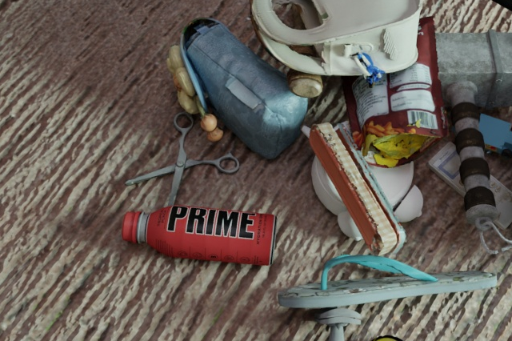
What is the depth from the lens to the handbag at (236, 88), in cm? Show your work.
Opposite edges: (181, 35), (299, 134)
Actual span across the line of sight ≈ 19.7 cm
Span in pixels = √((299 − 181)² + (134 − 35)²) = 154 px
Focal length ≈ 730 px
Depth = focal length × actual span / span in pixels = 730 × 19.7 / 154 = 93.4 cm
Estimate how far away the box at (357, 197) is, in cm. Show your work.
Opposite edges: (320, 124), (393, 252)
Actual span across the line of sight ≈ 17.0 cm
Span in pixels = √((393 − 320)² + (252 − 124)²) = 147 px
Depth = focal length × actual span / span in pixels = 730 × 17.0 / 147 = 84.4 cm
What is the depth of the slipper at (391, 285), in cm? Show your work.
Opposite edges: (278, 303), (497, 275)
Actual span across the line of sight ≈ 25.8 cm
Span in pixels = √((497 − 278)² + (303 − 275)²) = 221 px
Depth = focal length × actual span / span in pixels = 730 × 25.8 / 221 = 85.2 cm
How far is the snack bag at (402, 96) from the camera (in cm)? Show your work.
Opposite edges: (421, 18), (420, 153)
Actual span across the line of sight ≈ 16.8 cm
Span in pixels = √((421 − 420)² + (153 − 18)²) = 135 px
Depth = focal length × actual span / span in pixels = 730 × 16.8 / 135 = 90.8 cm
